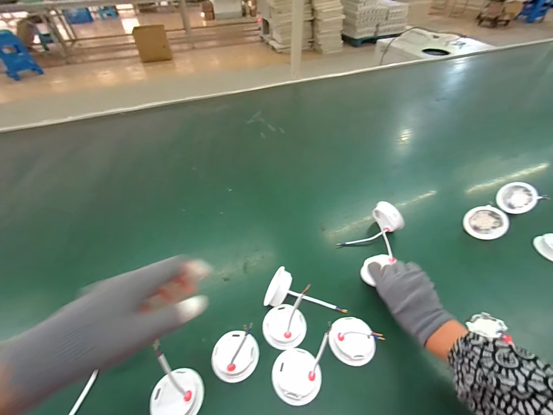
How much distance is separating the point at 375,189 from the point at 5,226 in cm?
98.8

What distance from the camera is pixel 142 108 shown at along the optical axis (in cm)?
112.0

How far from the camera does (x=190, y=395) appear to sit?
1.187 ft

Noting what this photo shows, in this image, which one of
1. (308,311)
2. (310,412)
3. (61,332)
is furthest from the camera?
(308,311)

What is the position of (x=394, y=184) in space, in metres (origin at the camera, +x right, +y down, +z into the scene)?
(0.335, -0.064, 0.723)

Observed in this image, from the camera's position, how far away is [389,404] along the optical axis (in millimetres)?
372

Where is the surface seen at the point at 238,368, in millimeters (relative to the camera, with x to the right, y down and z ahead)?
(-58, 246, 389)

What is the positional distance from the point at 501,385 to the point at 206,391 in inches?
14.81

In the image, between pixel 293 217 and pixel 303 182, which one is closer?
pixel 293 217

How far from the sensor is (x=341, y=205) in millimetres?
730

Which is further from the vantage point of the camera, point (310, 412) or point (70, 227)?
point (70, 227)

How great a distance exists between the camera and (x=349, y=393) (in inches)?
14.86

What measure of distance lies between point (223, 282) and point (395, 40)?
2396mm

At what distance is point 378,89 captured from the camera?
5.275 feet

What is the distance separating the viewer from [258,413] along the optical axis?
0.361 metres

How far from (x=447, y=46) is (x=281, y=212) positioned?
2103 mm

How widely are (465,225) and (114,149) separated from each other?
1083mm

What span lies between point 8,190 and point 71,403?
2.348ft

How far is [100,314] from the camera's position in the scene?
201mm

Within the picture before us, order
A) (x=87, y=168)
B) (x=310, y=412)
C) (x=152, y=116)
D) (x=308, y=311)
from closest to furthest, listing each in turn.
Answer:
(x=310, y=412), (x=308, y=311), (x=87, y=168), (x=152, y=116)

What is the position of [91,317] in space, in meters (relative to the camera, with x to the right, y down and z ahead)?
(-0.143, 0.085, 0.196)

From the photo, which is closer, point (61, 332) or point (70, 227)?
point (61, 332)

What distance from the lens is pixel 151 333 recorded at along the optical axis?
8.57 inches
